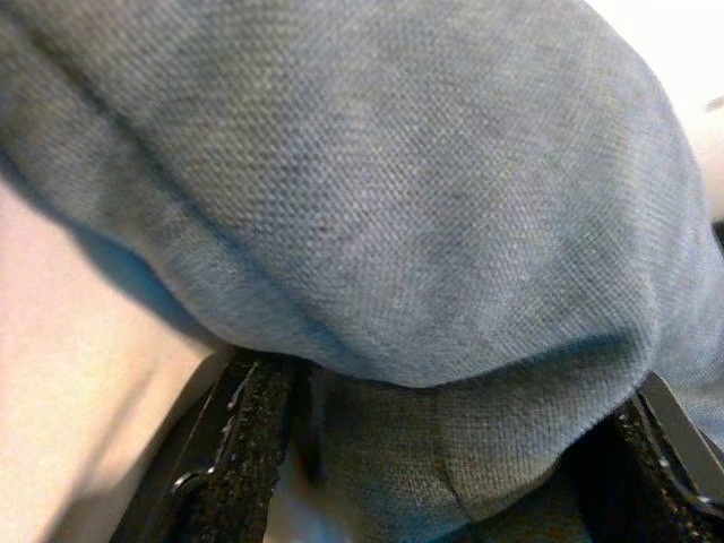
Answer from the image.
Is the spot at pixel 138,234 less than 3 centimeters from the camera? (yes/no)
no
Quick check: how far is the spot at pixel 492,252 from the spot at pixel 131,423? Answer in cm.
5.9 centimeters
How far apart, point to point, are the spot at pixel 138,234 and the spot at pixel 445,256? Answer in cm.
4.2 centimeters
